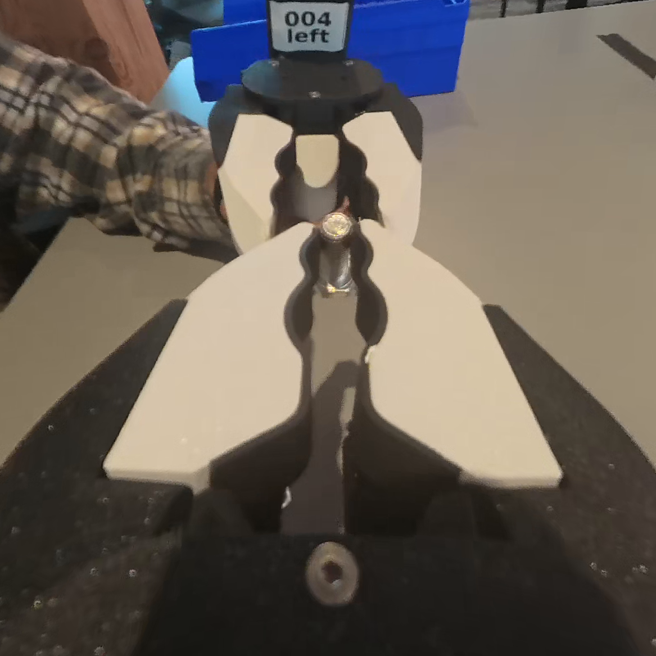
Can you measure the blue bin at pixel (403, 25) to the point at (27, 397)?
around 0.441 metres

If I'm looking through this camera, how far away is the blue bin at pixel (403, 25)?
around 0.403 metres

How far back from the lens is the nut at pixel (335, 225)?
around 0.125 metres

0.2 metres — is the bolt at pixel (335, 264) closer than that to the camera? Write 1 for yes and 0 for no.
1

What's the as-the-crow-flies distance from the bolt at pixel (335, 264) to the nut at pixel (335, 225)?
around 0.014 metres

